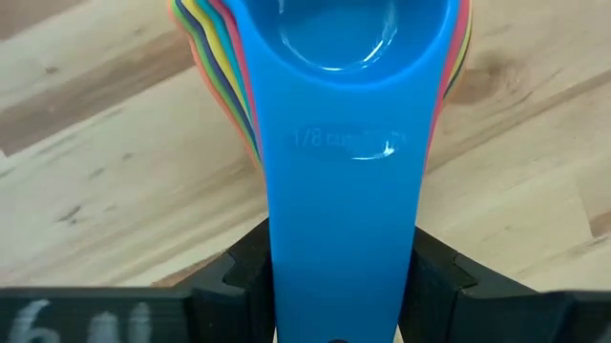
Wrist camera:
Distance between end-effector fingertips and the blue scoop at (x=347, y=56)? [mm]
61 mm
